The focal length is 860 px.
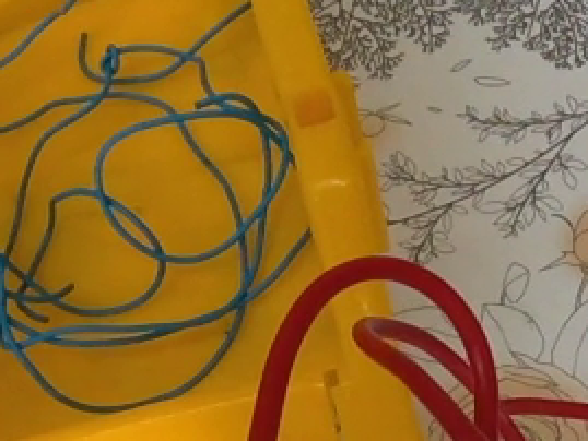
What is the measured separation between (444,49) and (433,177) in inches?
1.52

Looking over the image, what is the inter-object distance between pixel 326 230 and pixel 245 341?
7.7cm

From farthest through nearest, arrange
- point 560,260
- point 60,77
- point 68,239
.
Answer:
point 60,77 → point 68,239 → point 560,260

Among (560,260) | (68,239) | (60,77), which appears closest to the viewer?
(560,260)

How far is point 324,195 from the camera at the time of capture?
14.7cm

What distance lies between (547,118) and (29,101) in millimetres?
149

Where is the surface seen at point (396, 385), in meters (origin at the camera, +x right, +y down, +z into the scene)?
(0.019, 0.032, 0.162)

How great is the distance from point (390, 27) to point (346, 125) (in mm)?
104

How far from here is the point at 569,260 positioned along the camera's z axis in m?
0.209

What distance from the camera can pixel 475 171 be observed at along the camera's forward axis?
0.224 meters

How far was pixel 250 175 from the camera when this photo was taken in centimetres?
23.6

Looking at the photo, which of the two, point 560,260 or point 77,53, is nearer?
point 560,260

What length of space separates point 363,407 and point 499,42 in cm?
11.9

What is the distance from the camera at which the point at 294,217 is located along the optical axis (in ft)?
0.746

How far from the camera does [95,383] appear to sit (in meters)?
0.221

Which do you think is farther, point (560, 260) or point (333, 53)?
point (333, 53)

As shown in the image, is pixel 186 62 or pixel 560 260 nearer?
pixel 560 260

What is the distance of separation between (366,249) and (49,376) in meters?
0.115

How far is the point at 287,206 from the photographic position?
229mm

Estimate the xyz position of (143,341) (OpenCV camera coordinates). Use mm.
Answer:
(-40, 32, 223)

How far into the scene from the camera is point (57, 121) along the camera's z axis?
0.256 metres

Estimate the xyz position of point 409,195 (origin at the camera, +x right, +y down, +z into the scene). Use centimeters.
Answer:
(3.0, -0.6, 22.6)

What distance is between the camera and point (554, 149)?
222 millimetres
